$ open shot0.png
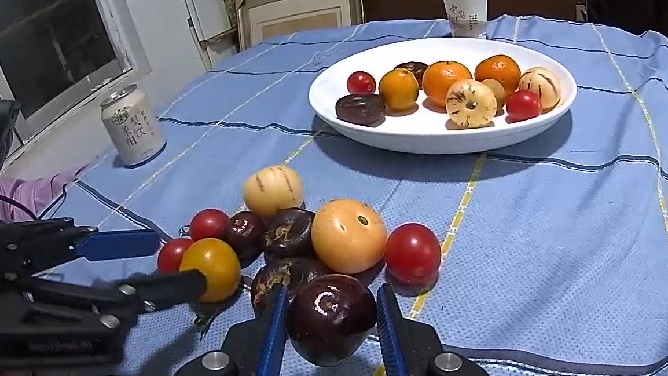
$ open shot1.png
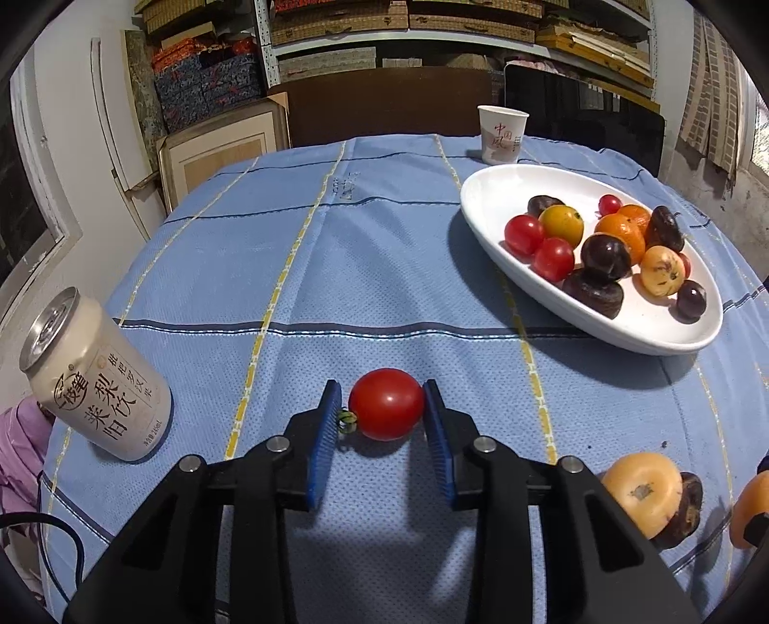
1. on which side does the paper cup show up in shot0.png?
right
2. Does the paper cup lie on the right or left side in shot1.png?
right
